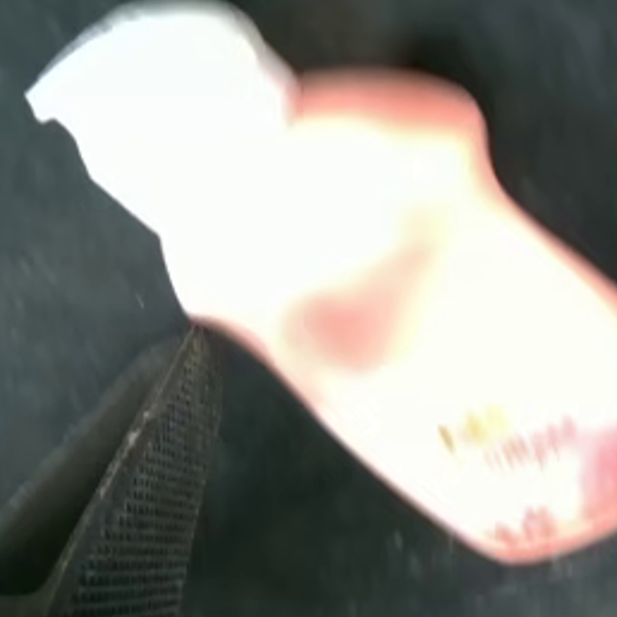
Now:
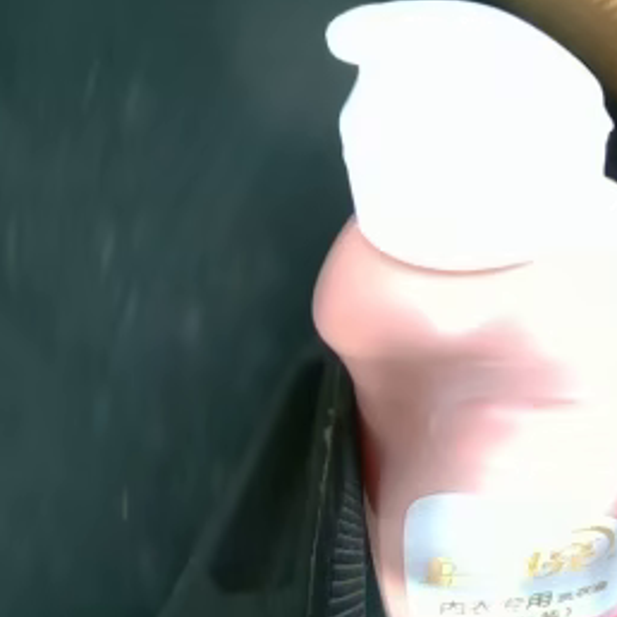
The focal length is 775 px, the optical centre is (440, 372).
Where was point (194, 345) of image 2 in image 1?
hidden
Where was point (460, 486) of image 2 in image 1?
moved
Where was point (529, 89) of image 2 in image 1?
moved
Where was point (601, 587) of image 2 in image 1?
moved
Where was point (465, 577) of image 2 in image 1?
moved
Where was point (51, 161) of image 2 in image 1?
out of view
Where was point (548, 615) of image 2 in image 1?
moved
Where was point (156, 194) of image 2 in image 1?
out of view
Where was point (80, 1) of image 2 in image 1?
out of view
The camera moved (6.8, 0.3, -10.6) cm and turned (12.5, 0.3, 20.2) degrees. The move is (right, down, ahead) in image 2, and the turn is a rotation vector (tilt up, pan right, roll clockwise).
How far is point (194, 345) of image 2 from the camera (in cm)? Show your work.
Match in image 1: hidden, so can't triangulate
Depth ≈ 23.4 cm
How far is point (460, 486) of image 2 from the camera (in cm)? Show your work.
Match in image 1: it moved, so can't triangulate
Depth ≈ 10.3 cm
